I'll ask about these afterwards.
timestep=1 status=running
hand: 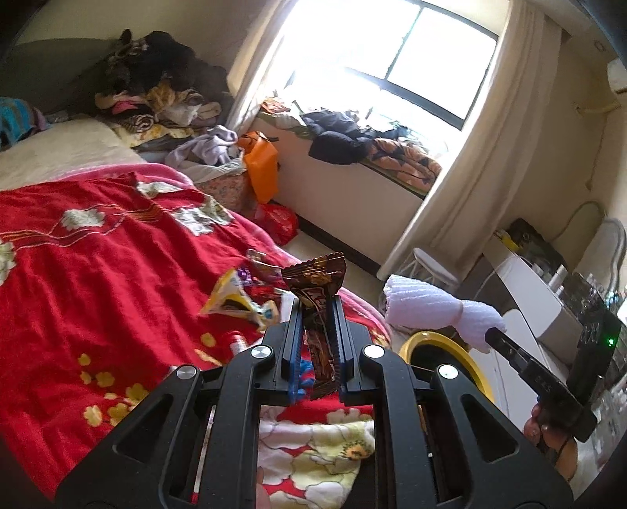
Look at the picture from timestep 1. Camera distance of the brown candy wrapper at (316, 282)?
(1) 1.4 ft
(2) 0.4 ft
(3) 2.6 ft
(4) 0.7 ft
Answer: (2)
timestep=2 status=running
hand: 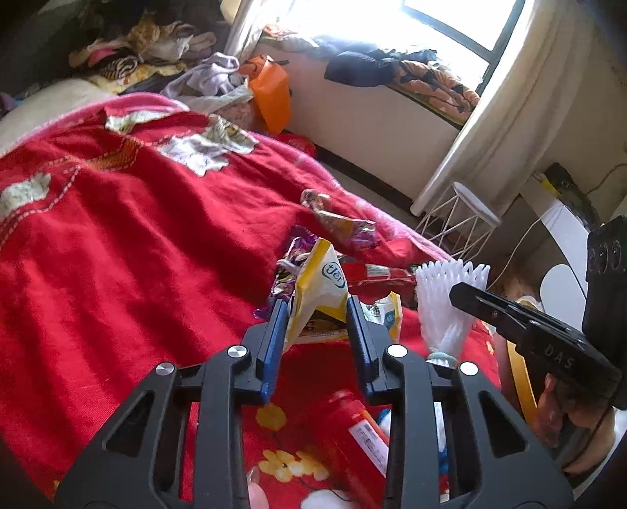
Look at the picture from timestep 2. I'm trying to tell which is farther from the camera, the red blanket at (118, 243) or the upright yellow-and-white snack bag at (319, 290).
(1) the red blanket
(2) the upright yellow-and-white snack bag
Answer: (1)
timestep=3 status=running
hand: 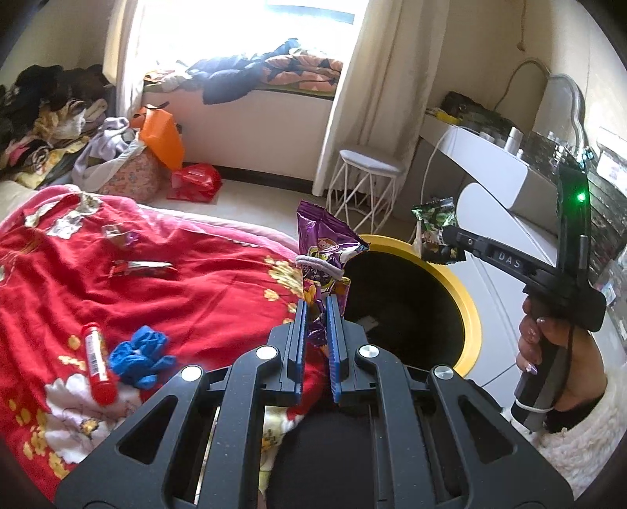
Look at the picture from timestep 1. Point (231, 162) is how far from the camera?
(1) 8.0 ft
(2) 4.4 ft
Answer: (2)
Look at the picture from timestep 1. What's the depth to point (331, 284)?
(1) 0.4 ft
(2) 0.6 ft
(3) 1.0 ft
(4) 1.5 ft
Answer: (1)
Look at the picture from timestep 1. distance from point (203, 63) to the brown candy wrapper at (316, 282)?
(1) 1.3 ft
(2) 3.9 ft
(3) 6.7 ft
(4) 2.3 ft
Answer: (3)
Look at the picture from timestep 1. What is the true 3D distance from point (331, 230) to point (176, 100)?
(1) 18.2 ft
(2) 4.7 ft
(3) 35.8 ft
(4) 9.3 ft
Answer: (2)
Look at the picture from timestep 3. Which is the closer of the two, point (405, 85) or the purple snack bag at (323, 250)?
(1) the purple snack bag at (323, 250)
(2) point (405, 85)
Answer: (1)
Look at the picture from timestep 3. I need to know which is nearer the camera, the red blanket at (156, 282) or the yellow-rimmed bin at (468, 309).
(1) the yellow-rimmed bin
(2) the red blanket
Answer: (2)
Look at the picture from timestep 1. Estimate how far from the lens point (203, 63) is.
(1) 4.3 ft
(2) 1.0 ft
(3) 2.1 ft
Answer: (1)
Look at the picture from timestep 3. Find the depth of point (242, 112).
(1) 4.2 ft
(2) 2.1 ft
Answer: (1)
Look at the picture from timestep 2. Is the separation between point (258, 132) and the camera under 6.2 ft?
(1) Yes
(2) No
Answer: (1)
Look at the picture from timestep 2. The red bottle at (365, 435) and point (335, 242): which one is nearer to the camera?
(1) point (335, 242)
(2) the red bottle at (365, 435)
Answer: (2)
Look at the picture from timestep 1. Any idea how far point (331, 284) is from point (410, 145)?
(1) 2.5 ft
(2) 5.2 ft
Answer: (2)
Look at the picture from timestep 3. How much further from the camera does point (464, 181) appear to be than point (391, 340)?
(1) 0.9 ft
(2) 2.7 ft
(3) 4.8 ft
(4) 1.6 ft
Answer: (2)
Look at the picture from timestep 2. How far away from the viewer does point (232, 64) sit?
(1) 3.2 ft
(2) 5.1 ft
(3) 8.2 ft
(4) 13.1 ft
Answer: (1)
